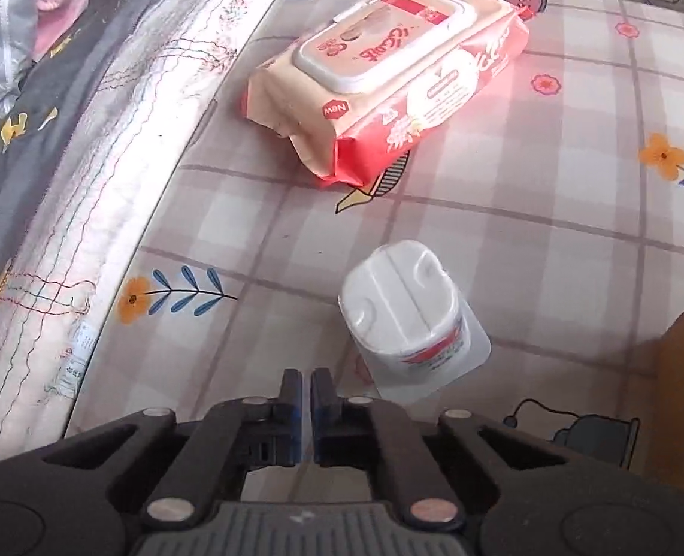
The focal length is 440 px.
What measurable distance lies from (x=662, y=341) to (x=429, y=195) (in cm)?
15.9

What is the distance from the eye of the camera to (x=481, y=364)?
8.54 inches

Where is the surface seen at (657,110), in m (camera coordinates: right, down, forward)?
(0.216, -0.110, 0.232)

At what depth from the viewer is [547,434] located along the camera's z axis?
7.56 inches

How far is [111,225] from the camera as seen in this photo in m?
0.293

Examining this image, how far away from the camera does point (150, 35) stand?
0.410 m

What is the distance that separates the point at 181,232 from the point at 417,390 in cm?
19.9

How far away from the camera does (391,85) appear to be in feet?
0.789

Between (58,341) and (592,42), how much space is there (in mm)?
448

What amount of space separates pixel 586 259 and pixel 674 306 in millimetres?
58

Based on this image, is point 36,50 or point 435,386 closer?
point 435,386

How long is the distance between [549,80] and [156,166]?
0.299 metres

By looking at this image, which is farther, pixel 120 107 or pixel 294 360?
pixel 120 107

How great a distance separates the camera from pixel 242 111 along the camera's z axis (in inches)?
12.17

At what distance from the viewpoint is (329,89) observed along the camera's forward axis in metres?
0.251

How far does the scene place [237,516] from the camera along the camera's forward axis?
56 millimetres

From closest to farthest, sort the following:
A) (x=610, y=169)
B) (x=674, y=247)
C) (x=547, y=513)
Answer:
(x=547, y=513), (x=674, y=247), (x=610, y=169)

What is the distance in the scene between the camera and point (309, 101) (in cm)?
25.3

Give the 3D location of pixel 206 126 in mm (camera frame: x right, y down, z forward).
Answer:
(-110, -126, 343)

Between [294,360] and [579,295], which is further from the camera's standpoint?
[294,360]

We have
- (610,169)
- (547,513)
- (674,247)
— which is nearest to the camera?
(547,513)

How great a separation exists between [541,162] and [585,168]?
2.9 cm

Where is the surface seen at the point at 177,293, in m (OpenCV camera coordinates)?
(-0.111, 0.011, 0.291)
